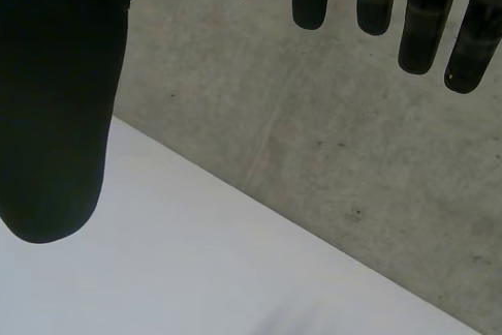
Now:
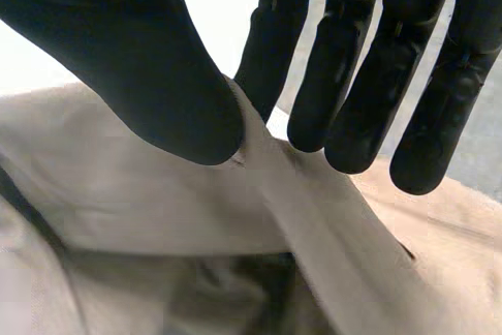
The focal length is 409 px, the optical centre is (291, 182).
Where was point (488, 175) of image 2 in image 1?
[256, 138]
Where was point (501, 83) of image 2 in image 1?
[256, 57]
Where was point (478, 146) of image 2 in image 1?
[246, 113]
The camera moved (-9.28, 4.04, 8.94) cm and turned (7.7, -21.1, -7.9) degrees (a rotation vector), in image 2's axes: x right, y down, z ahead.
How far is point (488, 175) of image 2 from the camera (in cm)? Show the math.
Match in image 1: (256, 138)
Lens distortion: small
Corrected for the turn = (256, 138) rotated by (-7.7, 21.1, 7.9) degrees = (412, 199)
Shift in x = 412 - 488 = -76 px
Pixels from centre = 412 - 291 = 121 px
Depth = (focal length * move right - pixels from centre * move ahead) / shift = (409 * (-9.28) - 121 * 8.94) / (-76) = (-3795.52 - 1081.74) / (-76) = -4877.26 / (-76) = 64.2 cm
